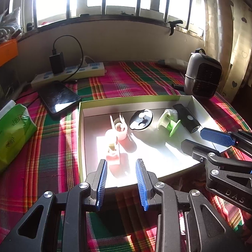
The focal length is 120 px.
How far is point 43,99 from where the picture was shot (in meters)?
0.24

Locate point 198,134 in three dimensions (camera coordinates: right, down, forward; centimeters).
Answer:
(14.7, 1.4, 20.8)

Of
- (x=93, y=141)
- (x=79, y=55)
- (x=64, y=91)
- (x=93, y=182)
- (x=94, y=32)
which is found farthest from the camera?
(x=79, y=55)

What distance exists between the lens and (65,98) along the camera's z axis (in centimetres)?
24.4

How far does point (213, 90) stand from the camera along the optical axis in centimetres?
27.5

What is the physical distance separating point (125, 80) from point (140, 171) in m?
0.29

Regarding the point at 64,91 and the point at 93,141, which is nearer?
the point at 93,141

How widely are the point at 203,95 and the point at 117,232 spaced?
36.9cm

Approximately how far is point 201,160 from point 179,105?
5.78 inches

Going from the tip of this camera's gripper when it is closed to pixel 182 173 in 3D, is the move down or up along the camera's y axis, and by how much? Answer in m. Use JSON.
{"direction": "down", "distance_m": 0.019}

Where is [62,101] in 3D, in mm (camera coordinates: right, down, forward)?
(-141, -57, 236)

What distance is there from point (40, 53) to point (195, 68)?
53.0 centimetres

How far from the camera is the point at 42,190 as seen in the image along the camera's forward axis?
0.12 meters

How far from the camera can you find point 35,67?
1.119 ft

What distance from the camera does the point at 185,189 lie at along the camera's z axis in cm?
13.7

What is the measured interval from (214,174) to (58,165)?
0.19m

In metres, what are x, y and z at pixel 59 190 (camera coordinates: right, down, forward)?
(-0.088, 0.086, 0.124)

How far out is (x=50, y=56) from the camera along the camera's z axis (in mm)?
267

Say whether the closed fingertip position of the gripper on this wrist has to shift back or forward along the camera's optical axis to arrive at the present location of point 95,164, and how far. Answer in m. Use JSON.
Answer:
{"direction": "forward", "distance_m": 0.026}

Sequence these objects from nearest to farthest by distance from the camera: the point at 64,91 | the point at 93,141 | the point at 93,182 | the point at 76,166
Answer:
the point at 93,182 → the point at 76,166 → the point at 93,141 → the point at 64,91

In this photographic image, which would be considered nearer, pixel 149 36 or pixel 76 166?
pixel 76 166

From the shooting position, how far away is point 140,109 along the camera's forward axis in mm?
234

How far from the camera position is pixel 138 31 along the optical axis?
0.38 meters

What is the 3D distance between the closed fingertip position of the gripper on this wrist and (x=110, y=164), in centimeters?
3.3

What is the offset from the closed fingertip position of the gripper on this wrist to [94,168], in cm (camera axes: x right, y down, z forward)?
(-3.7, 1.6, 2.1)

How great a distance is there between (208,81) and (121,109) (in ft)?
0.84

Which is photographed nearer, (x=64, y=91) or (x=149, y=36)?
(x=64, y=91)
